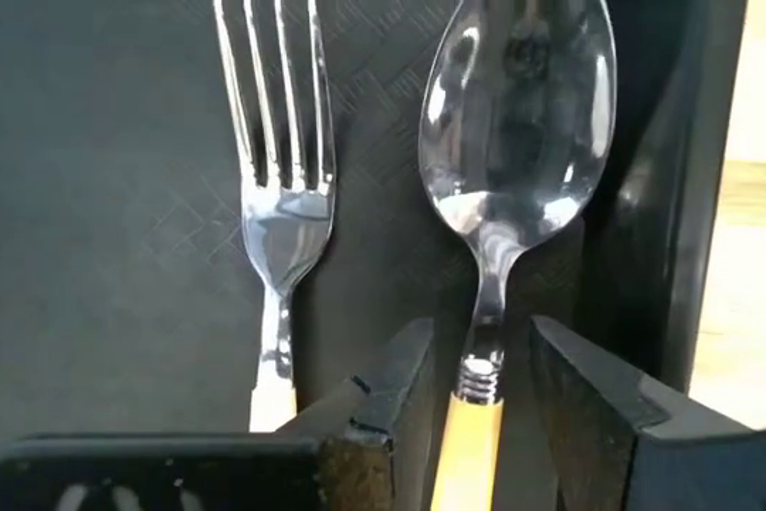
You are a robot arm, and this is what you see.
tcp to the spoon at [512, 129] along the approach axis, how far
Approximately 0.5 centimeters
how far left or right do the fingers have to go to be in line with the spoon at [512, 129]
Right 0.5 centimeters
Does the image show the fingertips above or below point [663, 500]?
Above
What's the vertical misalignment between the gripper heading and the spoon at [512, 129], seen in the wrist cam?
Up 4.7 centimeters
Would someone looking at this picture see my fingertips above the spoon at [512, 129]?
No
